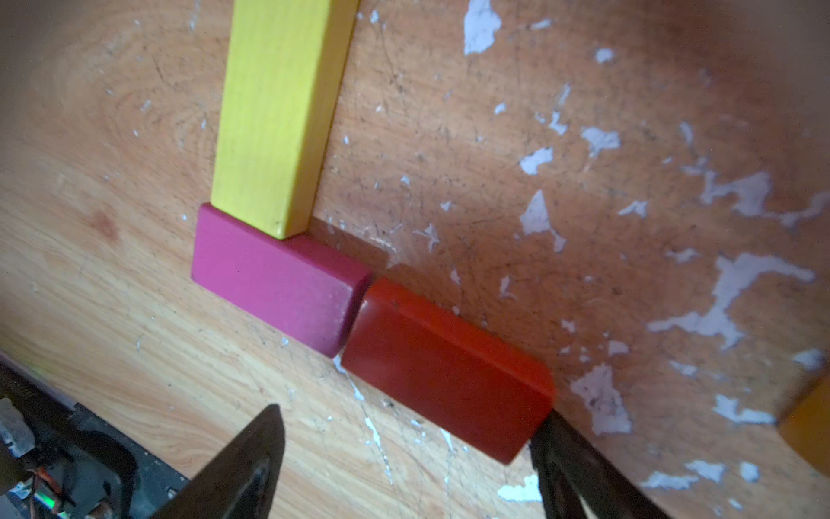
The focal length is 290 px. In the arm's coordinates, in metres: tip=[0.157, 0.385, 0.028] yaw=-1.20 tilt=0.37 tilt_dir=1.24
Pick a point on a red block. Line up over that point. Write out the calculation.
Red block: at (444, 373)
Where the gripper would land: (418, 390)
Offset right in the picture ≈ 0.012 m
Offset up in the picture ≈ 0.019 m
Picture right, in the arm's axes = (cos(yaw), sin(yaw)) = (cos(-1.20), sin(-1.20)) = (0.362, -0.932)
Picture up, in the arm's axes = (-sin(yaw), cos(yaw)) = (0.932, 0.362)
Move = offset right * picture right + offset up * picture up = 0.012 * (0.362, -0.932) + 0.019 * (0.932, 0.362) = (0.022, -0.004) m
New position = tip + move = (0.157, 0.385) + (0.022, -0.004) = (0.179, 0.381) m
Length of the move = sqrt(0.022^2 + (-0.004)^2) = 0.022 m
Lined up to begin with (within 0.02 m)? 0.022 >= 0.02, so no
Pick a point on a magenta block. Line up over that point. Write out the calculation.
Magenta block: at (273, 288)
Where the gripper would land: (418, 390)
Offset right in the picture ≈ -0.046 m
Offset up in the picture ≈ 0.038 m
Picture right, in the arm's axes = (cos(yaw), sin(yaw)) = (cos(-1.20), sin(-1.20)) = (0.362, -0.932)
Picture up, in the arm's axes = (-sin(yaw), cos(yaw)) = (0.932, 0.362)
Move = offset right * picture right + offset up * picture up = -0.046 * (0.362, -0.932) + 0.038 * (0.932, 0.362) = (0.019, 0.057) m
New position = tip + move = (0.157, 0.385) + (0.019, 0.057) = (0.176, 0.442) m
Length of the move = sqrt(0.019^2 + 0.057^2) = 0.060 m
Lined up to begin with (within 0.02 m)? 0.060 >= 0.02, so no
